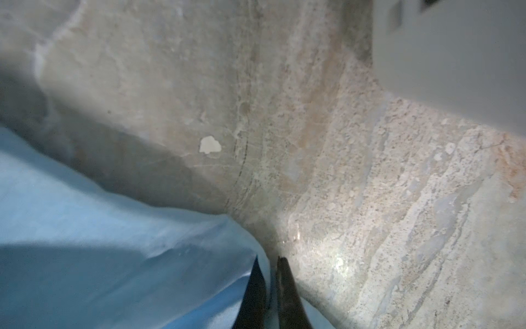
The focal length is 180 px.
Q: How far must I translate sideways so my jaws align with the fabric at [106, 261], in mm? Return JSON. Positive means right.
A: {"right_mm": -71}
